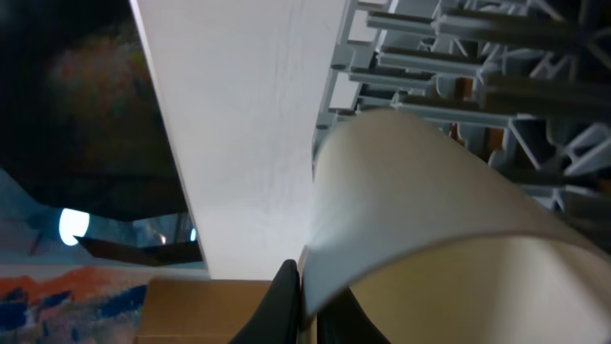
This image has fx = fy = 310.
**Question:** What distance is the surface at (120, 315) from the camera at?
**Answer:** 121.7 centimeters.

**Question:** Now find how far the surface at (292, 19) is from the surface at (268, 242).
**Answer:** 76.8 centimeters.

**Question:** camera to the surface at (191, 274) distance pls
**Answer:** 135.1 centimeters.

